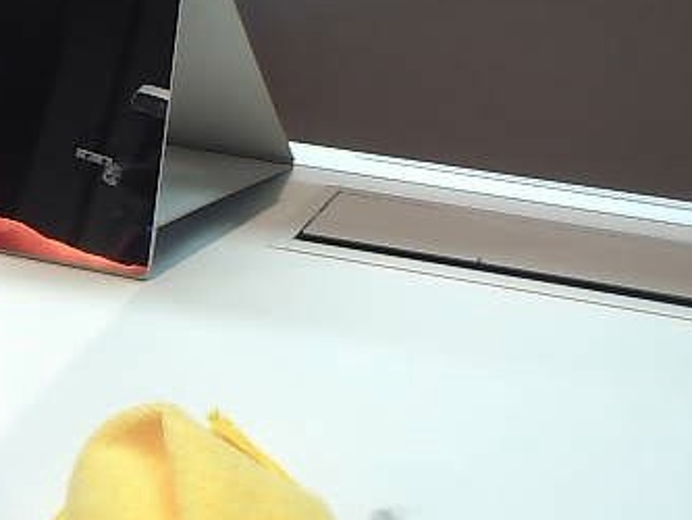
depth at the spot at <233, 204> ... 26.1 in.
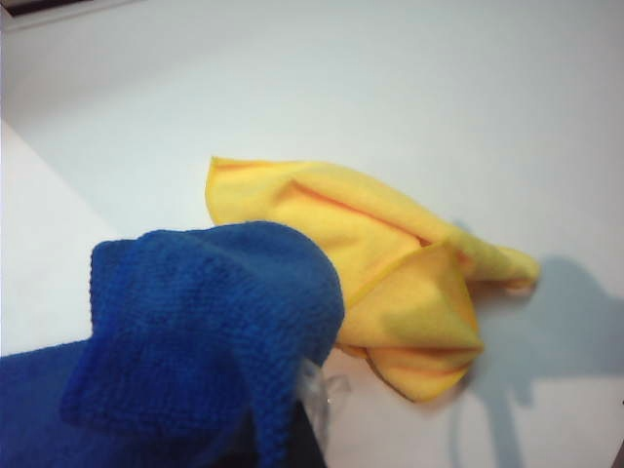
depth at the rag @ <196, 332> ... 4.3 in.
